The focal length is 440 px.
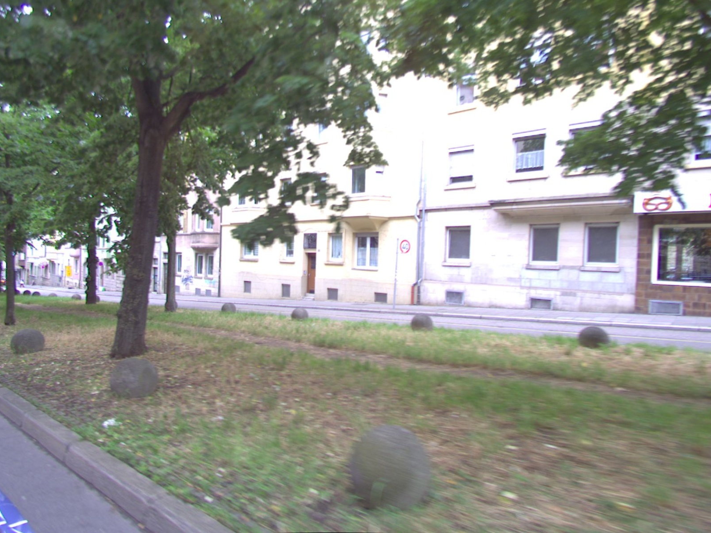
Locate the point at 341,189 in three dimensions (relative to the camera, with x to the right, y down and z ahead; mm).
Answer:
(-133, -703, 4182)

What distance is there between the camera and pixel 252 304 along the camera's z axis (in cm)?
2682

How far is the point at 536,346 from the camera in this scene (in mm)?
7910

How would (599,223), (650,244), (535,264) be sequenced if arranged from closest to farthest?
1. (650,244)
2. (599,223)
3. (535,264)

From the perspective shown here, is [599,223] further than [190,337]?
Yes

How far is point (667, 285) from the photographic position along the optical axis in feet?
48.5

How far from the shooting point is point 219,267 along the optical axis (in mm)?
31021

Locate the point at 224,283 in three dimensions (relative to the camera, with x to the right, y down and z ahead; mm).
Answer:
(-9154, 1140, 30458)

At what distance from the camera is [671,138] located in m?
5.56

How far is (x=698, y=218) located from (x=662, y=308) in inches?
114

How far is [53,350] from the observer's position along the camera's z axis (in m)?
7.82

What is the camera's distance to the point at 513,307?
17.9m

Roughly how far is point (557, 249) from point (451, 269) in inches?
169

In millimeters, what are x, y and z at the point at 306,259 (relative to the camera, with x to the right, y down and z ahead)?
(-2884, -425, 25730)

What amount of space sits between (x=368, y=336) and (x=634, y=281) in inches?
438

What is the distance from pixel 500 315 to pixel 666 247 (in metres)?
5.57

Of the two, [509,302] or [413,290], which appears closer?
[509,302]

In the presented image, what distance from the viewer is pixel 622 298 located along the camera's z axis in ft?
51.2

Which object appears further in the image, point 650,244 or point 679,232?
point 679,232

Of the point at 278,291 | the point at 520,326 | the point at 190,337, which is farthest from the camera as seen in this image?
the point at 278,291

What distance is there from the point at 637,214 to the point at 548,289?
3.81 metres

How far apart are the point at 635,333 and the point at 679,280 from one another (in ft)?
22.6

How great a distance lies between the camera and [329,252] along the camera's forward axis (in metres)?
24.4
